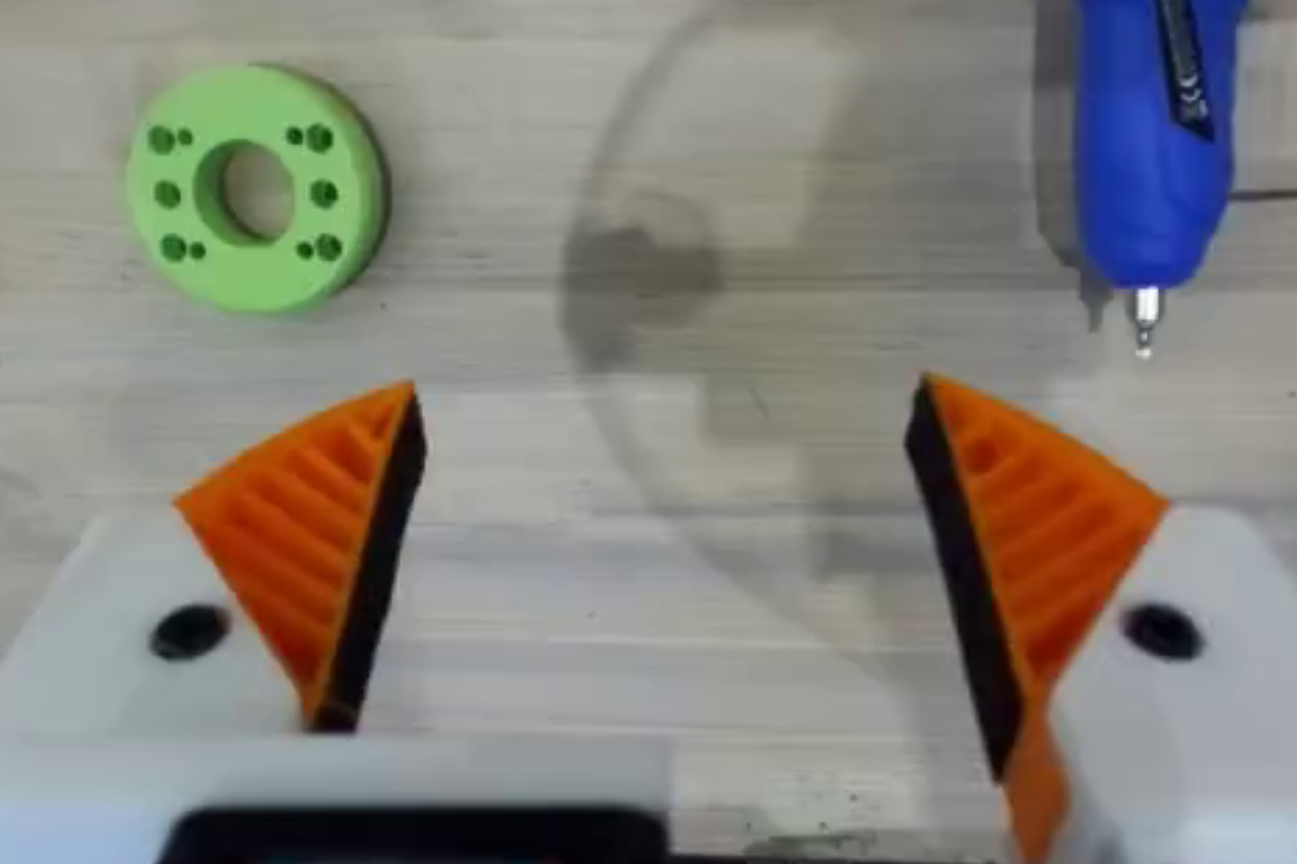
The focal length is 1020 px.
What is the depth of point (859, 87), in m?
0.357
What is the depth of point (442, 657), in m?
0.421
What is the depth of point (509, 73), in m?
0.364
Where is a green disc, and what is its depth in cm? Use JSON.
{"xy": [243, 104], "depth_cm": 35.3}
